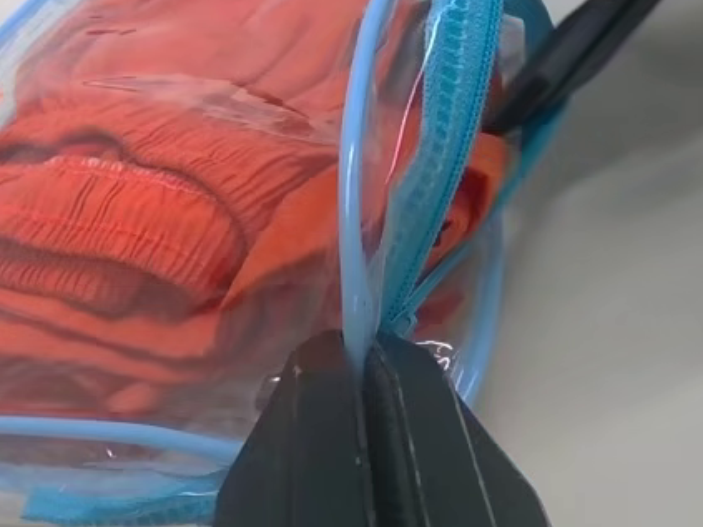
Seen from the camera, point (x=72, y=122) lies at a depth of 6 inches.
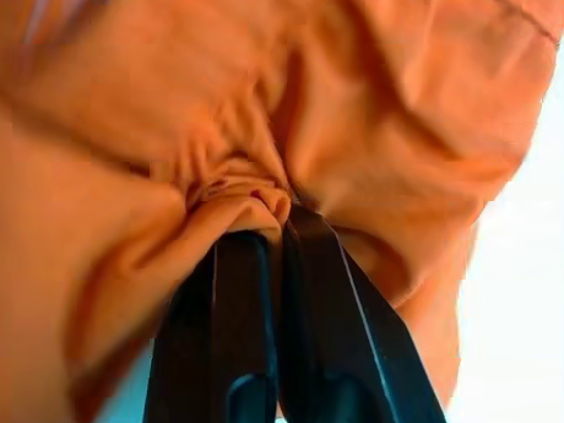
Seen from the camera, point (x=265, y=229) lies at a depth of 3 inches.
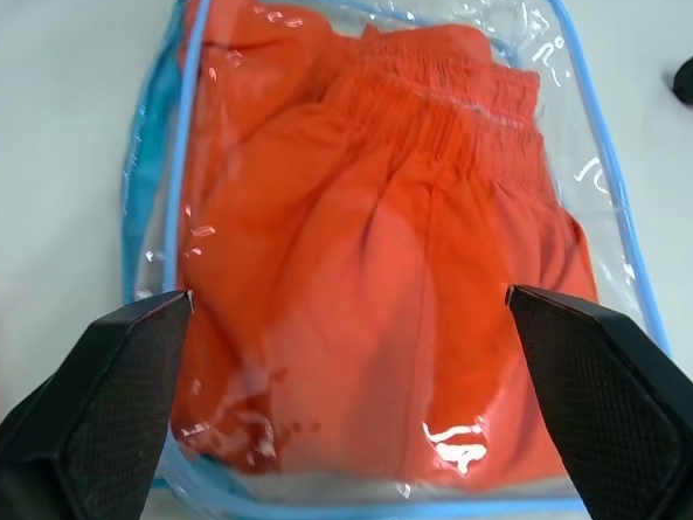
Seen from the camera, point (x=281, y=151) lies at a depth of 6 inches.
